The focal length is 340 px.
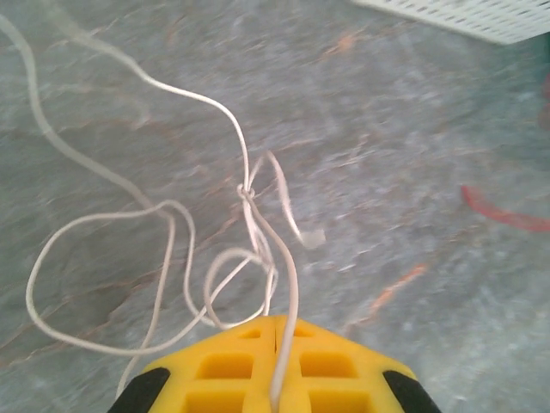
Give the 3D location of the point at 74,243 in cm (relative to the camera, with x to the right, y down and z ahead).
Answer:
(-8.9, 1.7, 15.1)

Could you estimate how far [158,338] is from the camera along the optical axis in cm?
15.7

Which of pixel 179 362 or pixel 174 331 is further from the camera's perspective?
pixel 174 331

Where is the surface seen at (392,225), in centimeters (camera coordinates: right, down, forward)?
(8.1, 1.2, 22.4)

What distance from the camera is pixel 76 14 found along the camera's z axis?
0.567 feet

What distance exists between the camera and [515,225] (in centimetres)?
27.5

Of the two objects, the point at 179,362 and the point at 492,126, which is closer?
the point at 179,362

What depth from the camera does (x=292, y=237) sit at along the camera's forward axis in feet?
0.64

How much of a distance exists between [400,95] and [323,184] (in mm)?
105

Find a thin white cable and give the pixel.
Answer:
(176, 215)

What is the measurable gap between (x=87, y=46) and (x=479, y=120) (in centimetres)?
29.4

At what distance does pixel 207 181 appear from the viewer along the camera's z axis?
0.596 feet

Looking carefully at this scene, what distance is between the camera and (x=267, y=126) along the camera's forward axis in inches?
8.00

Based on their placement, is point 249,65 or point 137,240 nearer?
point 137,240

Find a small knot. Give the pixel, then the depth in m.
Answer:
(246, 194), 0.186 m

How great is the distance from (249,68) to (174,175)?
84 millimetres

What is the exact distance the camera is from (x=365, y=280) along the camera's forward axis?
20.7cm

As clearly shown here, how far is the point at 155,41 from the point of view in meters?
0.19

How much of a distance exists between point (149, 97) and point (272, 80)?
0.08 m
